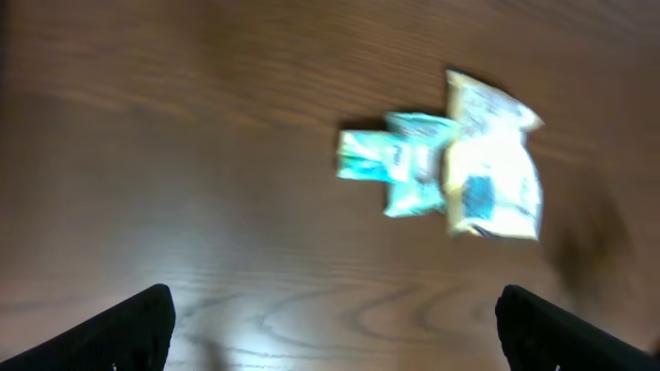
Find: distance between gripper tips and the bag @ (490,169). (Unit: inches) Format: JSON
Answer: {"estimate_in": 14.4}
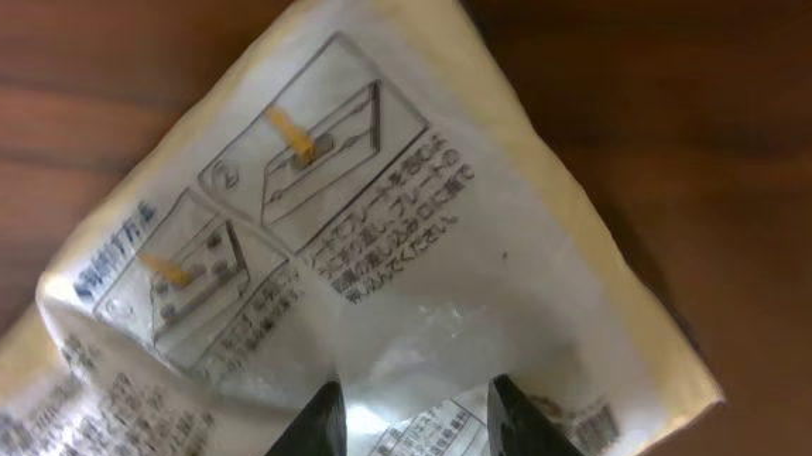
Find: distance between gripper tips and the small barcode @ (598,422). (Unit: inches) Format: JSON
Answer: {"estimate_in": 1.9}
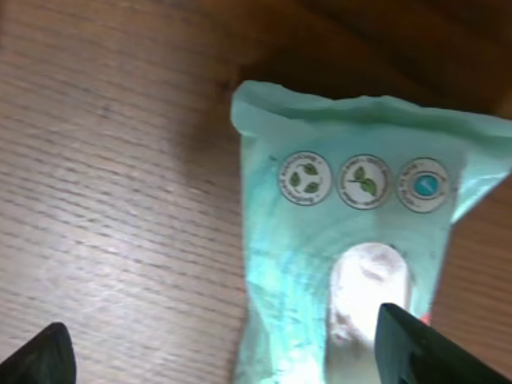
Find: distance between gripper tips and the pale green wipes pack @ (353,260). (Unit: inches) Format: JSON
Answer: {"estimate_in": 1.8}
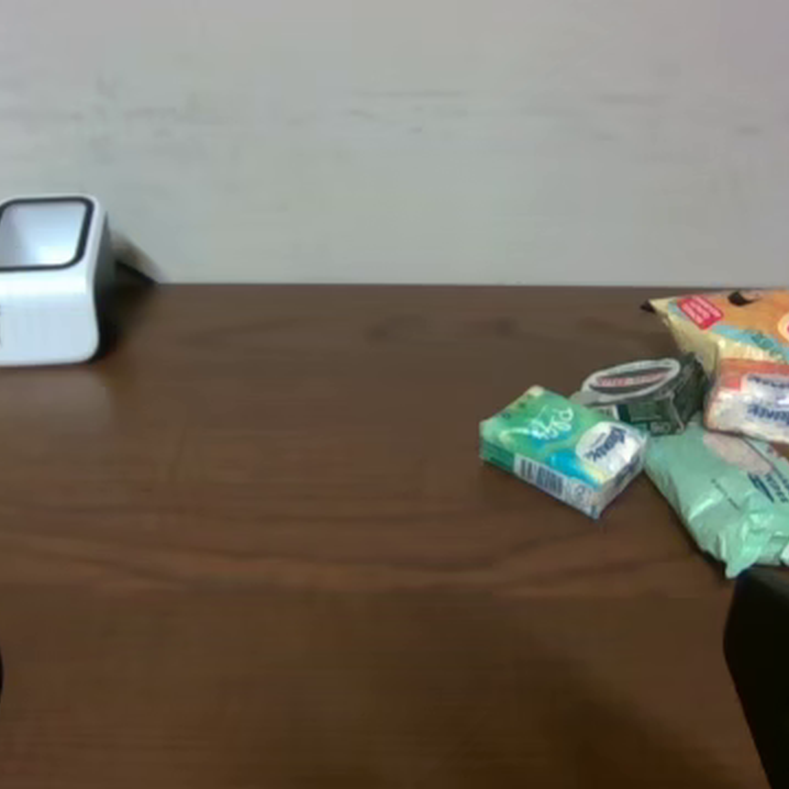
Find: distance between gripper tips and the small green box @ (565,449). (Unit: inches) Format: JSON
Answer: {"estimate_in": 11.6}
